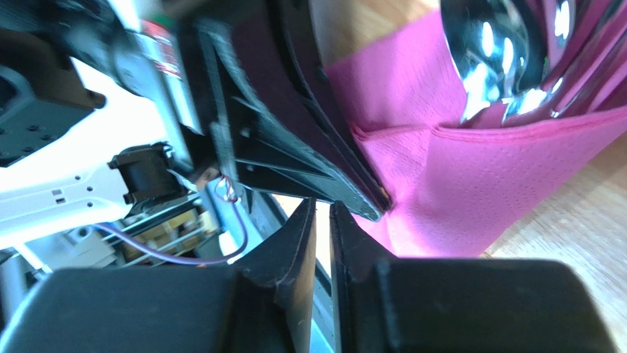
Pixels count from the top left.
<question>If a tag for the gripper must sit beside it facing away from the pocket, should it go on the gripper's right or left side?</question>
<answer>left</answer>
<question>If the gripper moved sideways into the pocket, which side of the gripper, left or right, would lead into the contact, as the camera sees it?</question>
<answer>right</answer>
